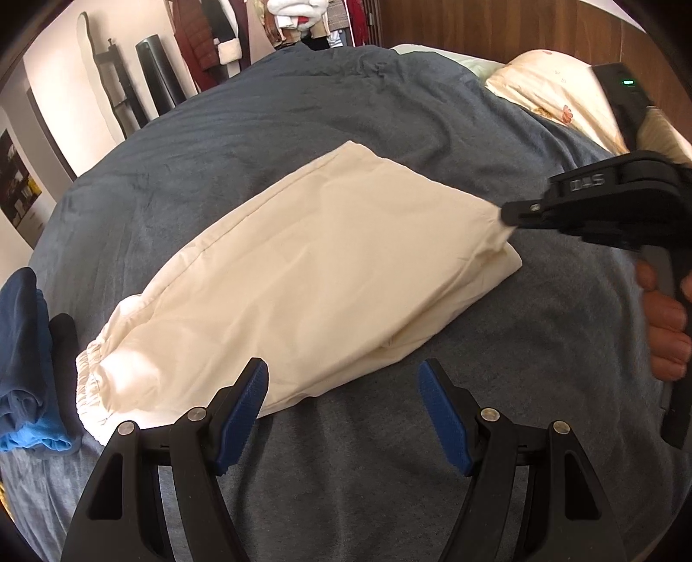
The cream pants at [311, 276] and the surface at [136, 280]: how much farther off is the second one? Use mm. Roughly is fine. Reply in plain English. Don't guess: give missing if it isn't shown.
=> 51 millimetres, approximately.
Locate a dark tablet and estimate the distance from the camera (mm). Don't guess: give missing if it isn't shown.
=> missing
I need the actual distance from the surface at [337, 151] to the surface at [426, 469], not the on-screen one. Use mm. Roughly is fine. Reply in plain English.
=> Estimated: 312 millimetres.
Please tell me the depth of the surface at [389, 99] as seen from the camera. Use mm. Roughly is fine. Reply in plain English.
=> About 405 millimetres from the camera.
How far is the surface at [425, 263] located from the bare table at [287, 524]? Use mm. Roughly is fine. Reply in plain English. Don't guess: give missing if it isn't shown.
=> missing
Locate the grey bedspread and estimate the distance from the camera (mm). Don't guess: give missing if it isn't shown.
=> [389, 484], 126 millimetres
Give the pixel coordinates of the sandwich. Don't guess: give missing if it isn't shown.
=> missing
